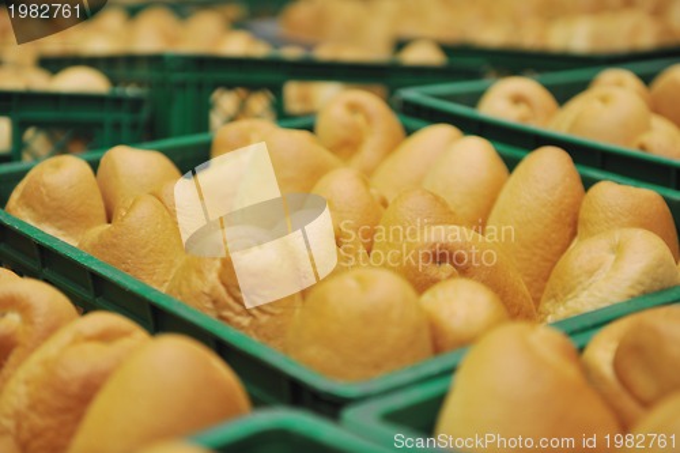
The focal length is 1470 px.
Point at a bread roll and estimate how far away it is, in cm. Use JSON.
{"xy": [524, 392], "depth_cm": 83.7}
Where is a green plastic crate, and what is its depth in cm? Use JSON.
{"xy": [269, 75], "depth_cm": 181.5}
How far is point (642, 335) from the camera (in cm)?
88.9
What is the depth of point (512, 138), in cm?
144.3
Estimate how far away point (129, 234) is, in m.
1.11
